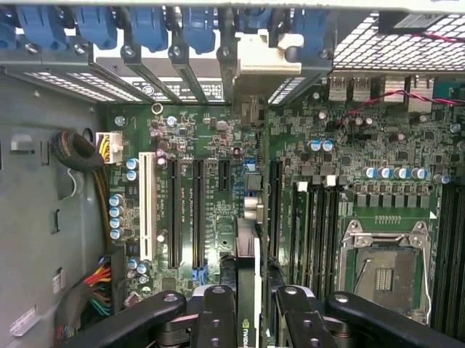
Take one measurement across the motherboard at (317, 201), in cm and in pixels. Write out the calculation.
Physical size ≈ 27.3 cm
Opposite edges: (111, 184), (440, 212)
Size in pixels = √((440 − 111)² + (212 − 184)²) = 330 px
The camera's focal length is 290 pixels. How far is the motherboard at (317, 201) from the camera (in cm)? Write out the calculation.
Distance from the camera = focal length × physical size / size in pixels = 290 × 27.3 / 330 = 24.0 cm
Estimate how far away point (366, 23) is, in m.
0.12
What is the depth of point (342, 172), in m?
0.23
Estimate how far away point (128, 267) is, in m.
0.23
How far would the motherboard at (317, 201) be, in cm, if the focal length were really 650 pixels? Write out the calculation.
Distance from the camera = focal length × physical size / size in pixels = 650 × 27.3 / 330 = 53.8 cm
